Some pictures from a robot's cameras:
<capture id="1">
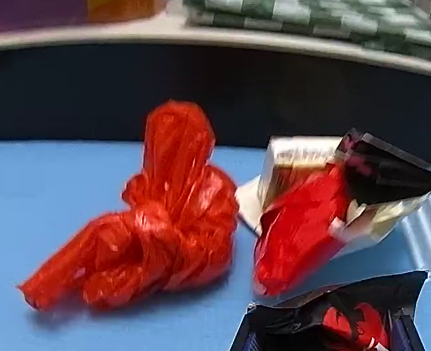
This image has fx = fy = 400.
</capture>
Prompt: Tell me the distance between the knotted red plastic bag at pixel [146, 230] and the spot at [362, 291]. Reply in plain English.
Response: My estimate is 119 millimeters.

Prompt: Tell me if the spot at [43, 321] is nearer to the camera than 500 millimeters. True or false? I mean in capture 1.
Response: True.

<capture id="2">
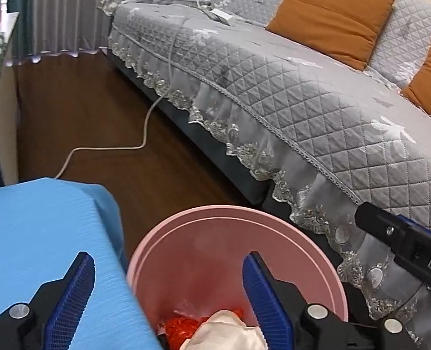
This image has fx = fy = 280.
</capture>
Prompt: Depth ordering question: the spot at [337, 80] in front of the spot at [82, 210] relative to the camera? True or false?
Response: False.

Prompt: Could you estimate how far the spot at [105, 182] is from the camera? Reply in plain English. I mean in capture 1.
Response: I'd say 320 millimeters.

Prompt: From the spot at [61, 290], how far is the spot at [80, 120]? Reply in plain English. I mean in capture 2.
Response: Approximately 1056 millimeters.

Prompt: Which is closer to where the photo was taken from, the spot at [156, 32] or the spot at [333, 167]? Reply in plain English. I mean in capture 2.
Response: That's the spot at [333, 167].

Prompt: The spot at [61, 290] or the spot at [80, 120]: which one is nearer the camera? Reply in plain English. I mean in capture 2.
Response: That would be the spot at [61, 290].

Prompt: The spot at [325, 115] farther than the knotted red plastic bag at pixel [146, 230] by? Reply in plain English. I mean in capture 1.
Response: Estimated 133 millimeters.

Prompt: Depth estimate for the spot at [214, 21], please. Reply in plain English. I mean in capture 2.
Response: It's about 1051 millimeters away.

